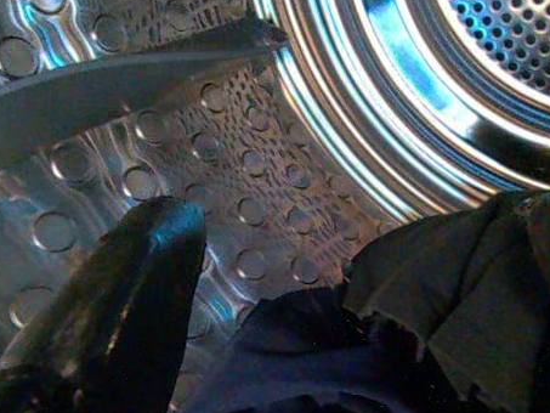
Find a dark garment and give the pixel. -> (315, 402)
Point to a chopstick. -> can't see any chopstick
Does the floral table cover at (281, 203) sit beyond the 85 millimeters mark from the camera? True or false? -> not visible
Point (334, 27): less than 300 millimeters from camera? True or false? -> false
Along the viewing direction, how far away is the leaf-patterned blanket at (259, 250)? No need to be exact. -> not found
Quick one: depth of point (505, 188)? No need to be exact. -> approximately 418 millimeters
